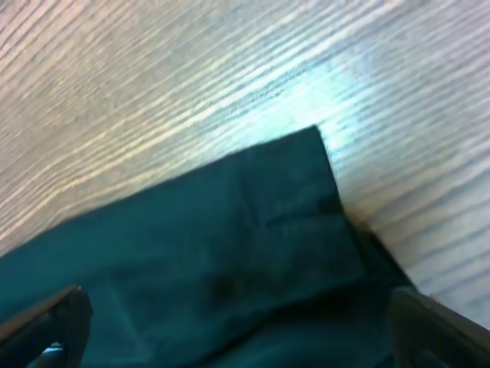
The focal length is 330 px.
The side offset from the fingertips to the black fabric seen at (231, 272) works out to 0.5 cm to the left.
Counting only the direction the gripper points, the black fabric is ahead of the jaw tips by 9.0 cm.
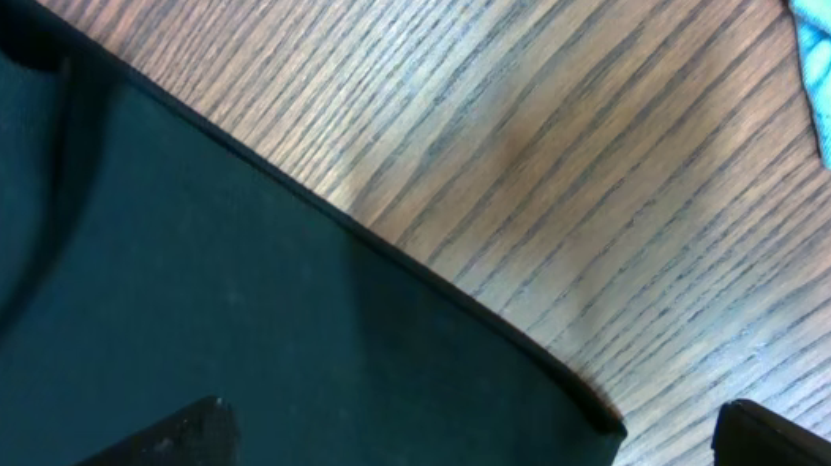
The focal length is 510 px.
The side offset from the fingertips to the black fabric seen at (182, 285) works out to 10.8 cm to the left.
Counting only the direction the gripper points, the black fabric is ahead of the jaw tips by 9.1 cm.
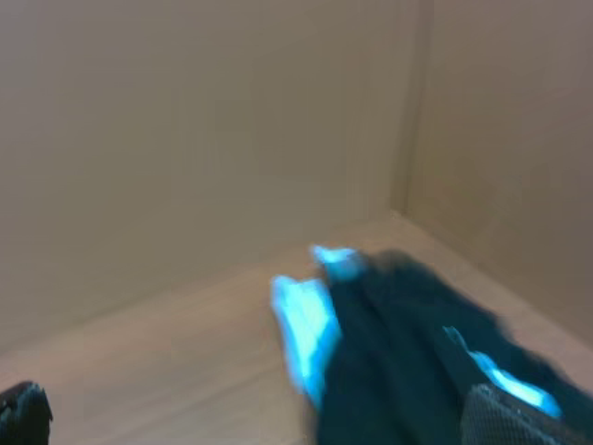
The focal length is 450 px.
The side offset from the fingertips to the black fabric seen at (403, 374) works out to 14.8 cm to the right.
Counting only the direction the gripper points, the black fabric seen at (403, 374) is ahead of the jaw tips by 28.3 cm.
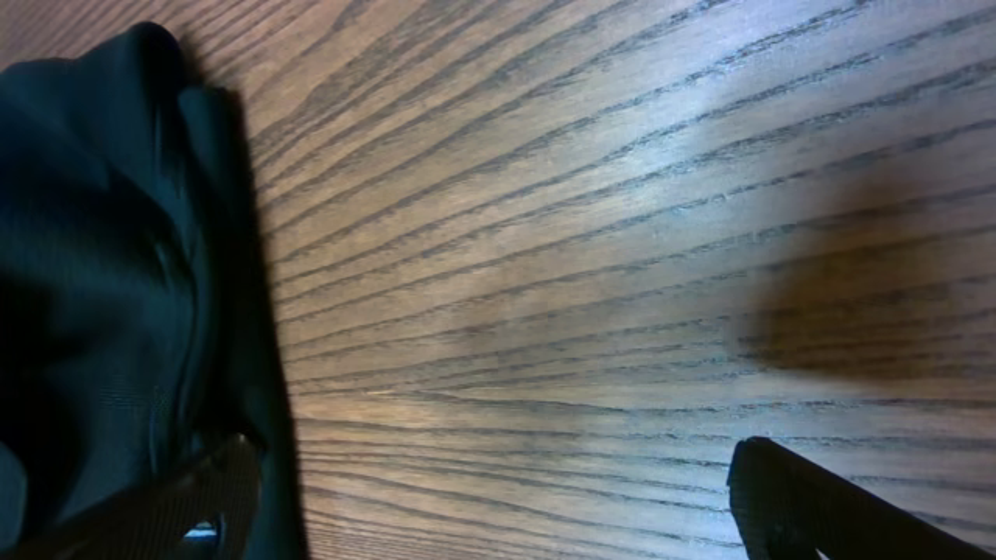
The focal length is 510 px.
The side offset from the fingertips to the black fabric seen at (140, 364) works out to 14.8 cm to the left.
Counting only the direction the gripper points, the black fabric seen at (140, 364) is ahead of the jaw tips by 10.3 cm.
